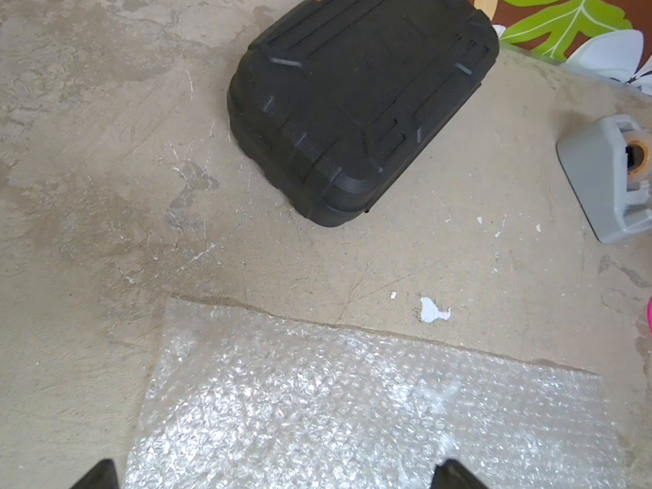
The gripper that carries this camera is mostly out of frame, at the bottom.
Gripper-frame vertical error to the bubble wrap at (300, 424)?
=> down: 11.1 centimeters
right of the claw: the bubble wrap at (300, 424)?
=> yes
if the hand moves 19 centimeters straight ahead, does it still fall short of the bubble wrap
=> no
